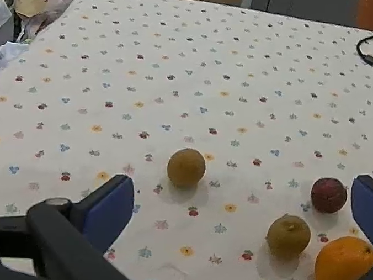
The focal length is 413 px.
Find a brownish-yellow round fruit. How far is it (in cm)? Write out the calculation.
Position in the image: (185, 167)
Opposite edges: (186, 148), (186, 189)
Apparent span = 189 - 148 = 41 px
Real span ≈ 2.8 cm
Depth = focal length * real span / apparent span = 413 * 2.8 / 41 = 28.2 cm
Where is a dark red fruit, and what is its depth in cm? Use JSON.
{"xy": [329, 194], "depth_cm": 27.3}
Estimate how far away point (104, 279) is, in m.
0.065
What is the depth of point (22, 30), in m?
1.544
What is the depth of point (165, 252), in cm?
22.7
